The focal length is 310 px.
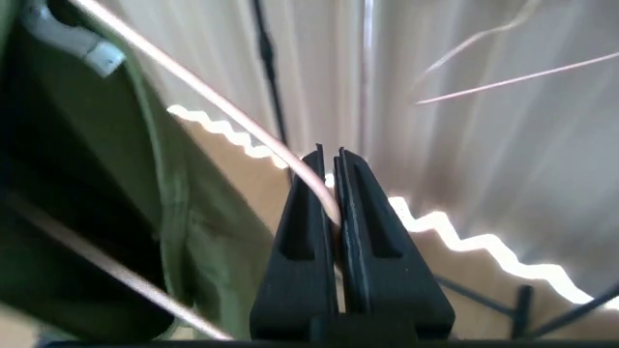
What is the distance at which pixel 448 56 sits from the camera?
2.230ft

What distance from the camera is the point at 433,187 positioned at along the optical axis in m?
1.014

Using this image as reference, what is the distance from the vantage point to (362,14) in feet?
2.264

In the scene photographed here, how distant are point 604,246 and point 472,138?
0.544 m

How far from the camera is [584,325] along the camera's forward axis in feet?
2.934

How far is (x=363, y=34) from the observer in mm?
727

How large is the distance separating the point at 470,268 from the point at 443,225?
16.5 cm

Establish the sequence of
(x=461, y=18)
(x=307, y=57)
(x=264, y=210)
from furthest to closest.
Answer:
(x=264, y=210) > (x=307, y=57) > (x=461, y=18)

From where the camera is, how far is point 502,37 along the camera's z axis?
23.92 inches

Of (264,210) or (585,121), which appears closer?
(585,121)

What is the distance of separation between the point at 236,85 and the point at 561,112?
908 millimetres

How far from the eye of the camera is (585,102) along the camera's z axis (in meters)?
0.635

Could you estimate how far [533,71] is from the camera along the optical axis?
2.083 ft

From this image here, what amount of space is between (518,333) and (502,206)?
1.219 ft

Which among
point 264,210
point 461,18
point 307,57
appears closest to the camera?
point 461,18

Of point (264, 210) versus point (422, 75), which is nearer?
point (422, 75)

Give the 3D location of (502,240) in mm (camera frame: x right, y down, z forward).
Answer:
(650, 218, 1045)

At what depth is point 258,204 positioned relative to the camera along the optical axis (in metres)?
1.295

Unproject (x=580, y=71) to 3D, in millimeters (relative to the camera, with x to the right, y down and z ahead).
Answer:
(522, -199, 595)

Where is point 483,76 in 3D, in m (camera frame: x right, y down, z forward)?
(0.382, -0.214, 0.682)

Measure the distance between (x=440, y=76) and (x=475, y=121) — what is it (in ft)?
0.501

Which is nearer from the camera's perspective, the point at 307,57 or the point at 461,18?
the point at 461,18

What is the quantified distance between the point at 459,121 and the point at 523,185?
0.906 ft
